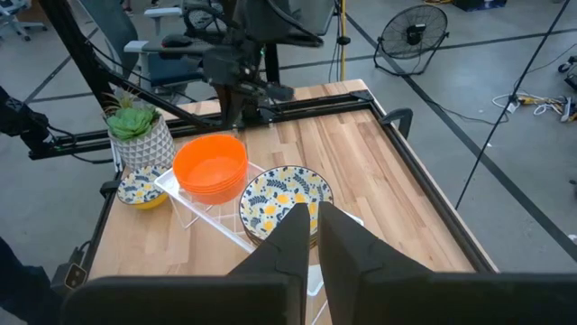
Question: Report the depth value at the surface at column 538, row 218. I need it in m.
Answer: 1.58

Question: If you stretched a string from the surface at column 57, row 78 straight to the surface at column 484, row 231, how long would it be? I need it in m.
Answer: 4.07

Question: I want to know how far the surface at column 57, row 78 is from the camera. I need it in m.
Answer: 3.13

